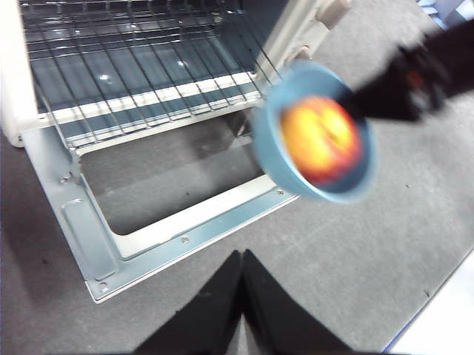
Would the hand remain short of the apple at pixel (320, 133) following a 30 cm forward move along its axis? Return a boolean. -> False
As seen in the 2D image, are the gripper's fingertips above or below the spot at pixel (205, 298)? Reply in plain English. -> The gripper's fingertips appear above the spot at pixel (205, 298) in the 2D image.
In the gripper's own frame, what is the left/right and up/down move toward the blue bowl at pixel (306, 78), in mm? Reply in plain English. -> To center the blue bowl at pixel (306, 78) on the tool axis, the gripper moves 56 mm right and 49 mm up.
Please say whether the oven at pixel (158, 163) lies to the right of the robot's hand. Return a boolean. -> False
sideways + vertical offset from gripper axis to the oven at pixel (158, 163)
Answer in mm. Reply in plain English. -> To center the oven at pixel (158, 163) on the tool axis, the gripper moves 97 mm left and 47 mm down.
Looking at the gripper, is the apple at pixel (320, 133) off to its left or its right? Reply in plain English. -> Aligning the TCP with the apple at pixel (320, 133) requires a shift to the right.
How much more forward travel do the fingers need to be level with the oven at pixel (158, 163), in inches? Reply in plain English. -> For the fingertips to be even with the oven at pixel (158, 163), the arm must advance 10 in.
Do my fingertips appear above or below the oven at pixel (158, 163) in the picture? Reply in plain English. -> The fingertips appear below the oven at pixel (158, 163) in the picture.
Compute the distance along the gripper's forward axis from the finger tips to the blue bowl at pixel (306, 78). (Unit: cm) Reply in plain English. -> In the pointing direction, the distance still to close between the jaws and the blue bowl at pixel (306, 78) is 21 cm.
